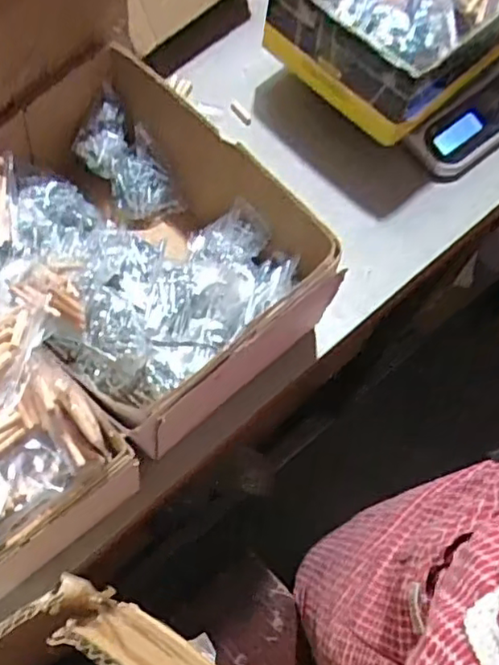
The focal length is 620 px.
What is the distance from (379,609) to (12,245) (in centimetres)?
44.5

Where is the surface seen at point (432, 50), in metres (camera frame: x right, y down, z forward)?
(0.158, -0.240, 0.718)

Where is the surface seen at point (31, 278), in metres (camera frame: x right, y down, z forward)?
(-0.170, -0.036, 0.482)

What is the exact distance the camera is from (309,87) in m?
0.725

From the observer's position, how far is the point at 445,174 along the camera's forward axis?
0.722 m

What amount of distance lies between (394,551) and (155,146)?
0.441 m

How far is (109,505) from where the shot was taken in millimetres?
511

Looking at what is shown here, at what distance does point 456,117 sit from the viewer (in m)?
0.727

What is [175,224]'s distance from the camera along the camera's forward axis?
0.652 metres

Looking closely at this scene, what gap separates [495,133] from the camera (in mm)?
742

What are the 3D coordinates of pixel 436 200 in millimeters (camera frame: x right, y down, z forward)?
(173, -110, 711)

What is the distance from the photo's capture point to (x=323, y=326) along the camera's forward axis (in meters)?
0.627

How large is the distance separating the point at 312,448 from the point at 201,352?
30.70 inches

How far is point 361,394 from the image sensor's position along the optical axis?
49.92 inches

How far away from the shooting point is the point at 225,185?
604mm
